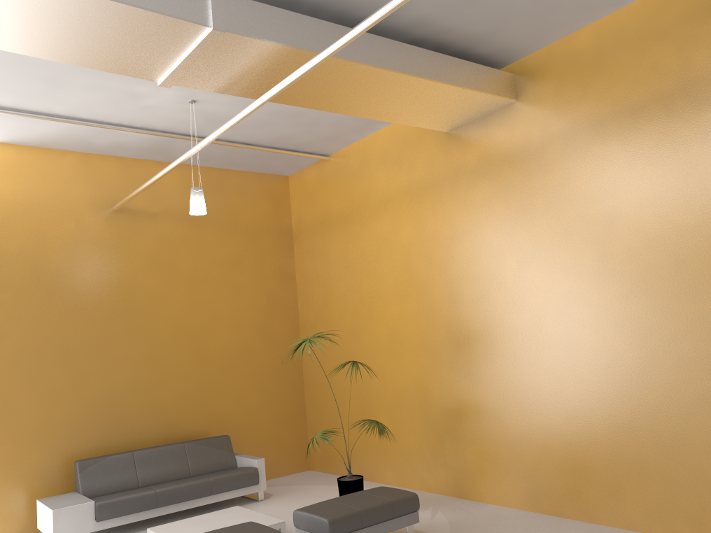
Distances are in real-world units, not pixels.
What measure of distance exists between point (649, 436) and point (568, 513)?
3.83 feet

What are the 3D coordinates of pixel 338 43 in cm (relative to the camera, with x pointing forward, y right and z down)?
(413, -11, -149)

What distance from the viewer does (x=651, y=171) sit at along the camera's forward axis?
5.22 meters

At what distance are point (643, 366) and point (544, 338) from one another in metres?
1.00

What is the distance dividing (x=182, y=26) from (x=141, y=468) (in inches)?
207

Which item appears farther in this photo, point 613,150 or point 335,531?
point 613,150

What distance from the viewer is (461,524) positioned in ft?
19.4

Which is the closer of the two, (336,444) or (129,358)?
(129,358)

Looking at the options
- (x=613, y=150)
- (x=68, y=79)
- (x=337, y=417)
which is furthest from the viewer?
(x=337, y=417)

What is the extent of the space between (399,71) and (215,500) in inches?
203

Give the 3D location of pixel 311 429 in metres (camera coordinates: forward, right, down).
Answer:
(9.20, -0.66, 2.42)

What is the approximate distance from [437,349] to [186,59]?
4200mm

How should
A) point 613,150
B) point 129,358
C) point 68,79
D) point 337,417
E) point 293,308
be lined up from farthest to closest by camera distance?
point 293,308 > point 337,417 > point 129,358 > point 68,79 > point 613,150

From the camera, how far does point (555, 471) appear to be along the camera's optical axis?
592 cm

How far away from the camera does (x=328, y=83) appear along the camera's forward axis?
17.6 feet

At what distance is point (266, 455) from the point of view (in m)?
8.81

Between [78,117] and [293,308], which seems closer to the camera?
[78,117]

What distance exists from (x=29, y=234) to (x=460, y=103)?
5.21m

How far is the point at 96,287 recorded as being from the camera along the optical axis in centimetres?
774

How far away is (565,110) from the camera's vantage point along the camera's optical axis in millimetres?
5872

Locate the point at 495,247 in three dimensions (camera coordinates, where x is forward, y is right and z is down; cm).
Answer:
(652, 147, -19)

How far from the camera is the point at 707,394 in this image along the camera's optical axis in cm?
485

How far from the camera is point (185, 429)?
8.15 meters
